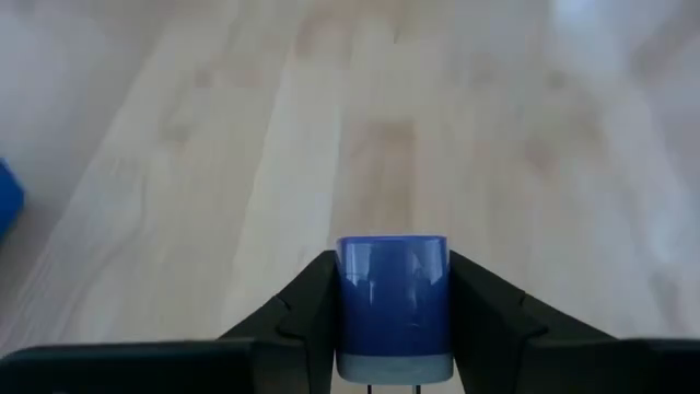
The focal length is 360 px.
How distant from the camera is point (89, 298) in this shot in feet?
0.543

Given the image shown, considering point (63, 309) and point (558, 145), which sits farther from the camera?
point (558, 145)

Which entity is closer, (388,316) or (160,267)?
(388,316)

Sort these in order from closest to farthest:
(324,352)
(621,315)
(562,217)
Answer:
(324,352) < (621,315) < (562,217)

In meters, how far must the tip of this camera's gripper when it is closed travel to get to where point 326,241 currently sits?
0.085

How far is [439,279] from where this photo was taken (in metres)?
0.083

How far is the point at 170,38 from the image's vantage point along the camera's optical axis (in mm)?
251

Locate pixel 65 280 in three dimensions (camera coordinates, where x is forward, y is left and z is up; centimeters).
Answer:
(16.8, 13.8, -3.8)

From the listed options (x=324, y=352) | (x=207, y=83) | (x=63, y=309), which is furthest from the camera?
(x=207, y=83)

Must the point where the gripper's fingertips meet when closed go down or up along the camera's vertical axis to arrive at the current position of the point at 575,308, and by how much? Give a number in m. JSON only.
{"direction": "down", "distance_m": 0.038}

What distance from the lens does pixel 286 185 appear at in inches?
8.02

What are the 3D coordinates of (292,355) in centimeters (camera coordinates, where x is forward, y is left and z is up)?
(5.4, 0.9, -2.4)

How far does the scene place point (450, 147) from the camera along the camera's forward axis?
0.749 feet

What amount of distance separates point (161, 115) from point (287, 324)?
0.667 ft

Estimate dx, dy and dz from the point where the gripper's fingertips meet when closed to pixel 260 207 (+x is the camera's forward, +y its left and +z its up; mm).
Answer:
(86, 61, 15)

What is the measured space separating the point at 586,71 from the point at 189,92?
0.972 ft

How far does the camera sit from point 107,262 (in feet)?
0.571

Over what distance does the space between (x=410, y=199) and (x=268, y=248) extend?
0.278 feet

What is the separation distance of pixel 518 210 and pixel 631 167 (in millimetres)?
95

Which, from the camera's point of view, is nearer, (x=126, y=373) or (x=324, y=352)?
(x=126, y=373)

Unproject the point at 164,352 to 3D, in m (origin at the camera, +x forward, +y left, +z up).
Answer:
(0.035, 0.019, -0.015)

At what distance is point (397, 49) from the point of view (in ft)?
0.879

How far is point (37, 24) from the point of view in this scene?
24.5 cm

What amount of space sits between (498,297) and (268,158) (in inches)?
6.55

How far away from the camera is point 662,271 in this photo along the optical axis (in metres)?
0.200

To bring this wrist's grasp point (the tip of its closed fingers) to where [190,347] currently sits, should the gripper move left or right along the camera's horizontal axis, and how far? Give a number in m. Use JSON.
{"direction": "left", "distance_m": 0.027}

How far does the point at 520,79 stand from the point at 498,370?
0.253 m
